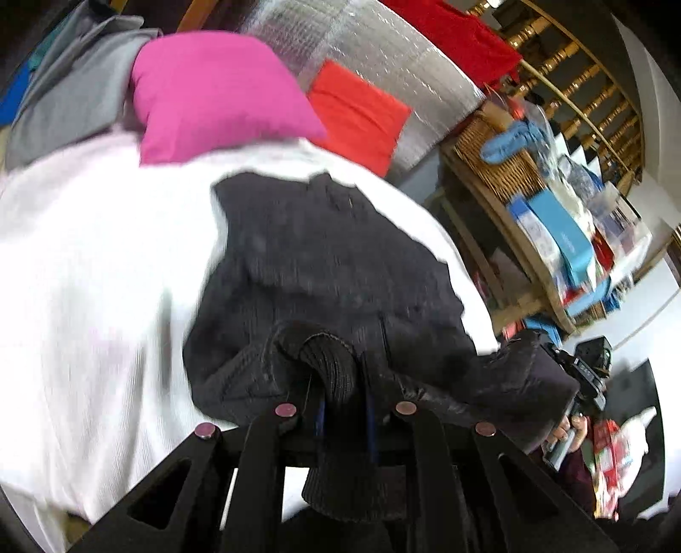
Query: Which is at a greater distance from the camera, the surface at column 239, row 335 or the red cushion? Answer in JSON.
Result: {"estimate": "red cushion"}
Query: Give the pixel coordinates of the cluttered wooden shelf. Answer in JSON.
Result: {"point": [545, 213]}
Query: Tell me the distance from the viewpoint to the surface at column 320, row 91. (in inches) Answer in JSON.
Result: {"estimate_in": 27.9}
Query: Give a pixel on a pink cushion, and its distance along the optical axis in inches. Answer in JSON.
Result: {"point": [213, 94], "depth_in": 12.1}
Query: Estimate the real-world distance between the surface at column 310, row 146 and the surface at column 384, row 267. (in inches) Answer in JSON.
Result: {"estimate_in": 17.0}
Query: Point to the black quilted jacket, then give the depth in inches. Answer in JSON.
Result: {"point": [324, 264], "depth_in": 13.2}
